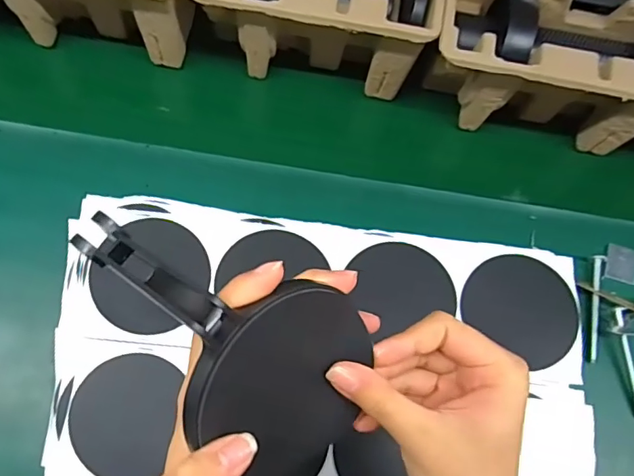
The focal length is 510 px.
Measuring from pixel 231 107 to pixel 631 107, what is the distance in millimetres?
382

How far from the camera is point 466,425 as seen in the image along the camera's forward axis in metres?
0.240

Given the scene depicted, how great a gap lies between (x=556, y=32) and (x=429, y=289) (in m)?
0.291

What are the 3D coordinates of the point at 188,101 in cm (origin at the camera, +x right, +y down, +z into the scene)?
(-15.2, -15.2, 59.5)

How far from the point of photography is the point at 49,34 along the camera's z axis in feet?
1.726

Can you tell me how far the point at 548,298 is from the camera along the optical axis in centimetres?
43.4

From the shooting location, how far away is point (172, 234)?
41.4 cm

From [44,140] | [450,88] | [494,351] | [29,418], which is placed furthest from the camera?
[450,88]

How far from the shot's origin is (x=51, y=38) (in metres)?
0.530

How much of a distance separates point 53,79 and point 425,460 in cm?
56.9

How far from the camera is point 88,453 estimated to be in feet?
1.164

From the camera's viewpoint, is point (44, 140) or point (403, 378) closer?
point (403, 378)

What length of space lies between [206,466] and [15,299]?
338 millimetres

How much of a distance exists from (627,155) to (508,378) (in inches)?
17.52

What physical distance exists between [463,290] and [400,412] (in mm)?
206

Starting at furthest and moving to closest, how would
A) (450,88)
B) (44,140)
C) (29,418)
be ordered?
(450,88) → (44,140) → (29,418)

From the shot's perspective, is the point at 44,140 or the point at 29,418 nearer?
the point at 29,418

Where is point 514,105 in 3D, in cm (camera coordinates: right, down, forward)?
(19.7, -12.9, 56.1)

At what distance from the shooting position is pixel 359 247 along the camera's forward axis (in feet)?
1.416

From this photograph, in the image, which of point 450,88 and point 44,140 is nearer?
point 44,140

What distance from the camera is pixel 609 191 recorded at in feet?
2.020

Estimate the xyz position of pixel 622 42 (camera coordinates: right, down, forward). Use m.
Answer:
(0.277, -0.175, 0.525)

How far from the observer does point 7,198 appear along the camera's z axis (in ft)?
1.545
